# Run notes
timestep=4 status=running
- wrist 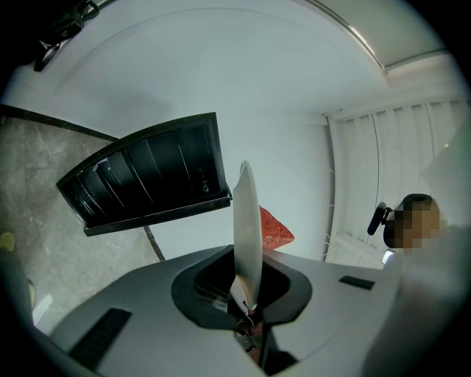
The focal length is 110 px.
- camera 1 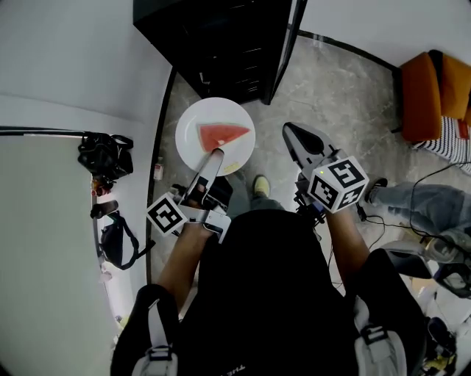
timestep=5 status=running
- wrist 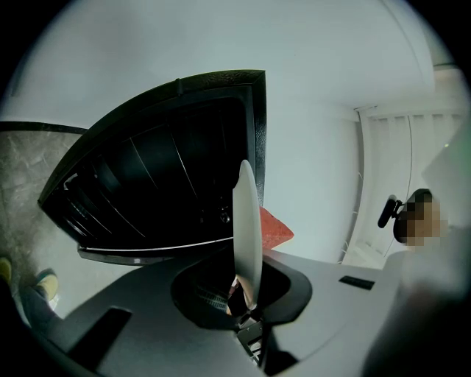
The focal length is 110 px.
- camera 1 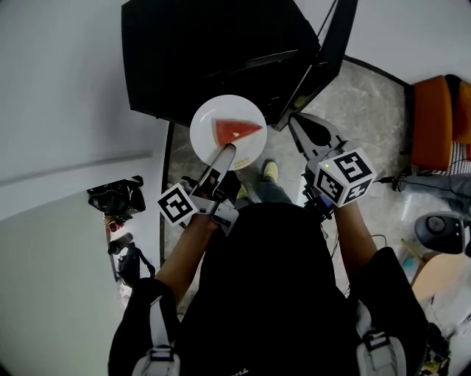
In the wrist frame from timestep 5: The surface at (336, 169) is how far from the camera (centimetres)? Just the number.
95.6
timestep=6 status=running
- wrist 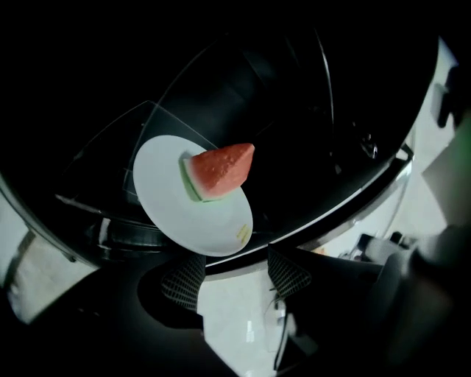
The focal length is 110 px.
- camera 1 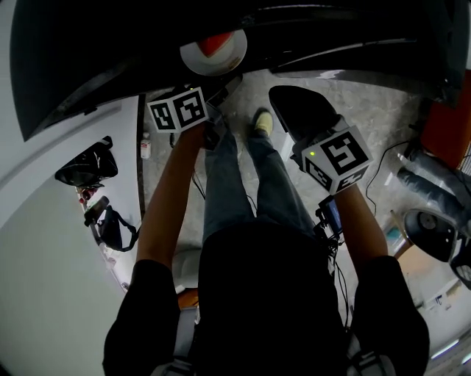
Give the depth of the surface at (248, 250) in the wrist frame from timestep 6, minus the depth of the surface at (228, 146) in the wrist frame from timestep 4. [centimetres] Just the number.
-78.1
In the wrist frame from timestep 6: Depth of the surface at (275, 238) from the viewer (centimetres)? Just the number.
24.1
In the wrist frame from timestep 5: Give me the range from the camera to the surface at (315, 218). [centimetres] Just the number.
105.2
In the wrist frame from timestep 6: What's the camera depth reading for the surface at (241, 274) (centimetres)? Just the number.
27.0
